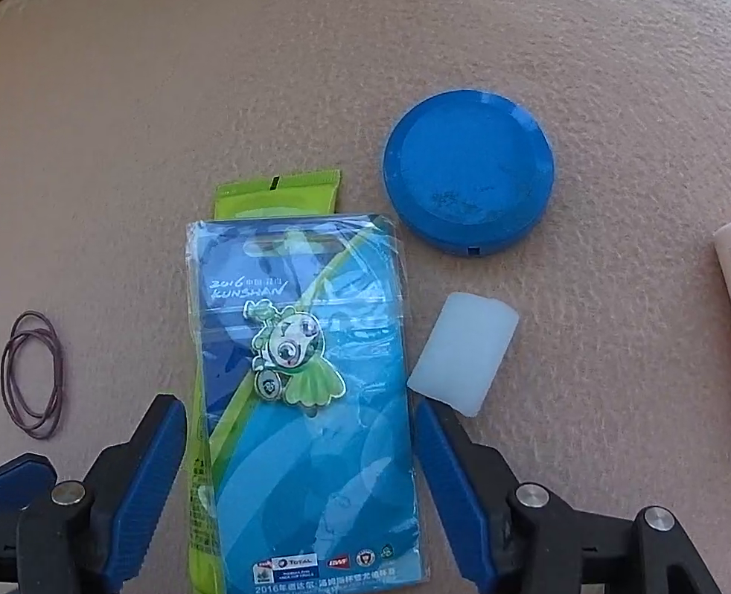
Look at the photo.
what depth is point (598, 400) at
11.5 cm
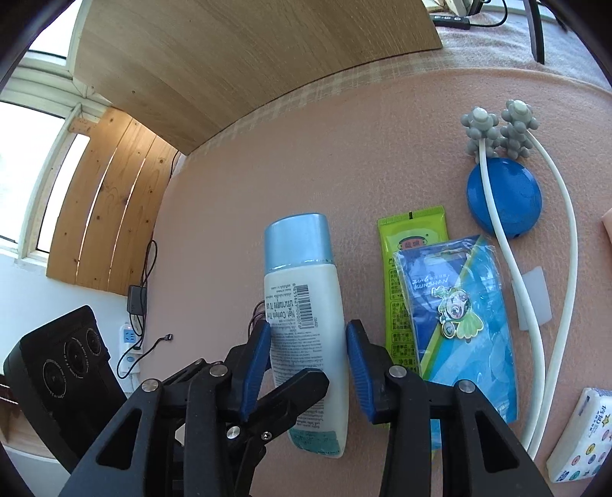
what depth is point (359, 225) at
16.4 cm
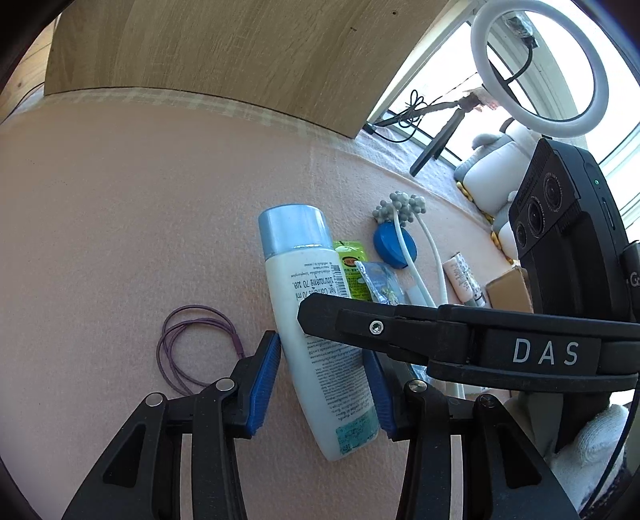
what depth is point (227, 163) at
18.8 cm
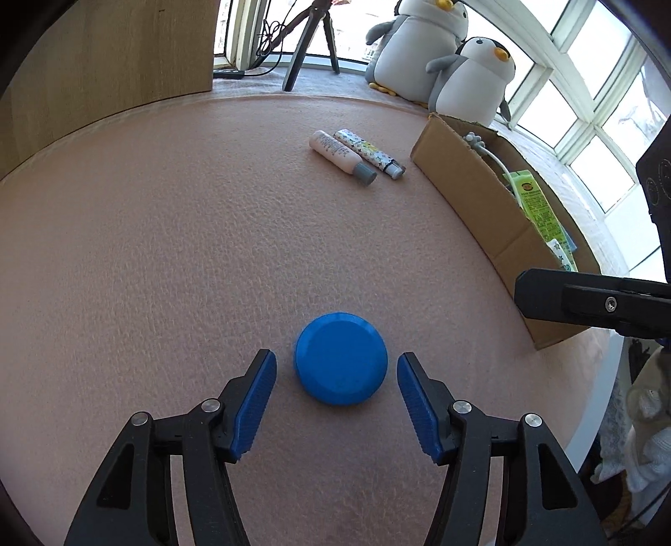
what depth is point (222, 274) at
14.6 cm
